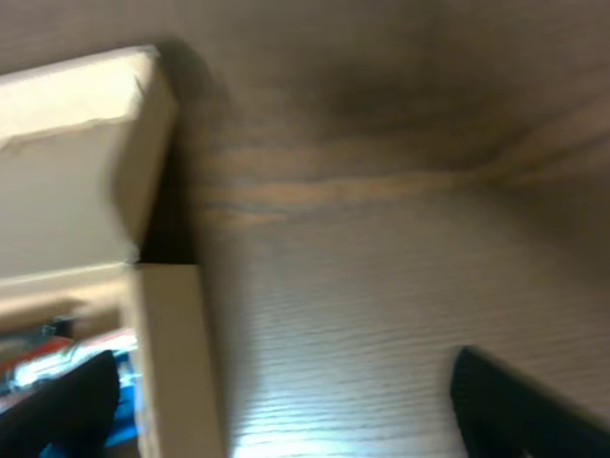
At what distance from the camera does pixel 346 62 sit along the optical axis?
10.91 inches

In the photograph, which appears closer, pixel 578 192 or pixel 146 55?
pixel 146 55

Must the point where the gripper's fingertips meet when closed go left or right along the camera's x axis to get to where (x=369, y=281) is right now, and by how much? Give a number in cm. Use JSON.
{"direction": "right", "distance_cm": 4.6}

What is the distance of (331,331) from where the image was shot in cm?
26.5

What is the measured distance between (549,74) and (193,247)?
0.842 feet

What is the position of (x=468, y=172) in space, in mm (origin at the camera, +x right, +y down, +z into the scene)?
(104, -36, 269)

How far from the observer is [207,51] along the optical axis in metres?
0.28

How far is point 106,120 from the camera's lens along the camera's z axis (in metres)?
0.27

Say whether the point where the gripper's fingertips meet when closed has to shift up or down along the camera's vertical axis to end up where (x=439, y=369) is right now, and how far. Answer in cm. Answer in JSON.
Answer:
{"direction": "down", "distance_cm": 5.3}

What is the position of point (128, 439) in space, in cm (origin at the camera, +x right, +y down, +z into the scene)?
(-11.0, 13.2, 25.1)

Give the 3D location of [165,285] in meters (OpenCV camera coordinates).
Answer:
(-0.075, 0.030, 0.218)

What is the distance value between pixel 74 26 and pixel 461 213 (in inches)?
11.82

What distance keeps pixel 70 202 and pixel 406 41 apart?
9.06 inches

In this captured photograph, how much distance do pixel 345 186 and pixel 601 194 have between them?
0.16 meters

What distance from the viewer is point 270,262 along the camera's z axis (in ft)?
0.88

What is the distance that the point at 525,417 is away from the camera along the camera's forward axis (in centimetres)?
6.7

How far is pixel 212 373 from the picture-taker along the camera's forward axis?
265 mm

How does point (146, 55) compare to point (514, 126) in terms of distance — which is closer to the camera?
point (146, 55)

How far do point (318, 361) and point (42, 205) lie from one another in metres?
0.18

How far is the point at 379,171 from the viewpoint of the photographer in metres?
0.27

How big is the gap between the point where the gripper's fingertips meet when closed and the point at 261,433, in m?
0.19

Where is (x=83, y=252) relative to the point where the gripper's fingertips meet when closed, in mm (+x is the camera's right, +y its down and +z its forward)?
(-94, -24, 84)

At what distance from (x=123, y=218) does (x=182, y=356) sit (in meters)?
0.09

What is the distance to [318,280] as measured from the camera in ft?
0.88

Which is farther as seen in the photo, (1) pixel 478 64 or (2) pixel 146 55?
(1) pixel 478 64
